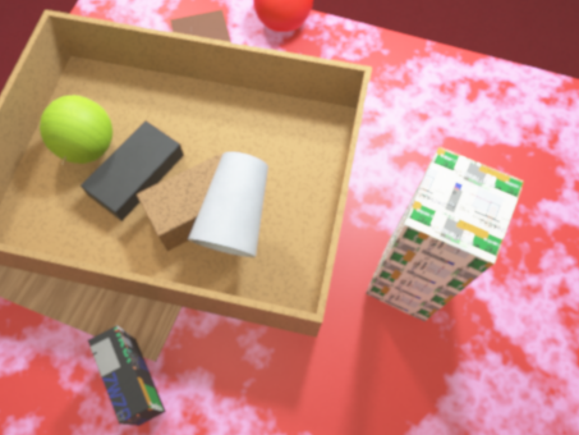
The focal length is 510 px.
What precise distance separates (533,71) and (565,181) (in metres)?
0.162

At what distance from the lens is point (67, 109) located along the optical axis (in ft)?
1.822

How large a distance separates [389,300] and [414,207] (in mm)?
182

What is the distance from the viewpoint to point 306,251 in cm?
57.8

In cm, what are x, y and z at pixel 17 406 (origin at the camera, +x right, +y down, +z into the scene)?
(-27.6, 19.1, 51.0)

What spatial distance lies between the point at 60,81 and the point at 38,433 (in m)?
0.429

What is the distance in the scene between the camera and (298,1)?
65.1 cm

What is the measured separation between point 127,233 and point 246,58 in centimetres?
24.9

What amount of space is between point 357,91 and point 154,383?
0.403m

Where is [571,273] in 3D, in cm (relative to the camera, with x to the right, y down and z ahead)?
(31.2, 6.2, 57.5)

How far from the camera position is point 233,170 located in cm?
50.2

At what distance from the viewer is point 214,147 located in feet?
2.066

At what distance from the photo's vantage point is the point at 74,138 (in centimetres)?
55.7

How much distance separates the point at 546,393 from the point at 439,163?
28.9 centimetres

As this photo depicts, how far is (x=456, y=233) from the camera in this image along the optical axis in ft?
1.248

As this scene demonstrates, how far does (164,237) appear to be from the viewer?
54.0cm

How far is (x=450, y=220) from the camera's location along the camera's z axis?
384 millimetres

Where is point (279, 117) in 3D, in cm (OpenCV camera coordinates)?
(-1.3, -12.6, 64.9)
